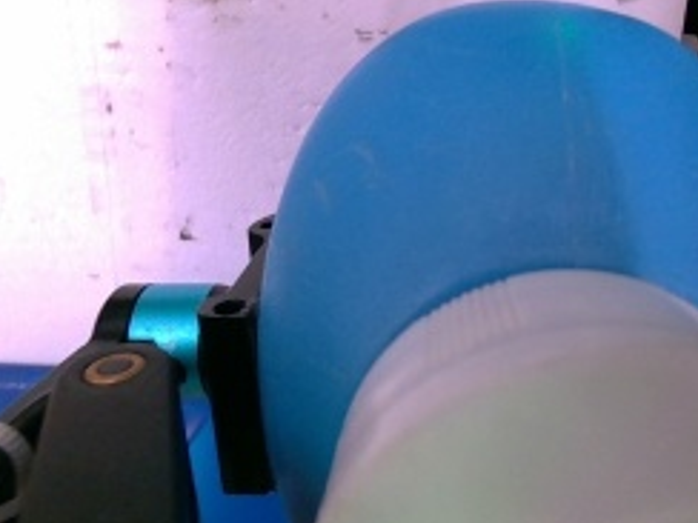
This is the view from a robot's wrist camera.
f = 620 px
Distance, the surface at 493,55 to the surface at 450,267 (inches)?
~1.4 inches

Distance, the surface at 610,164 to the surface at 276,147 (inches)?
~10.5 inches

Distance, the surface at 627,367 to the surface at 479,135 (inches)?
~1.6 inches

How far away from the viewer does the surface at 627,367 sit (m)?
~0.059 metres

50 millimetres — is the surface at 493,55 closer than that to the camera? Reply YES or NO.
NO

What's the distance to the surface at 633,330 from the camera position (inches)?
~2.5 inches

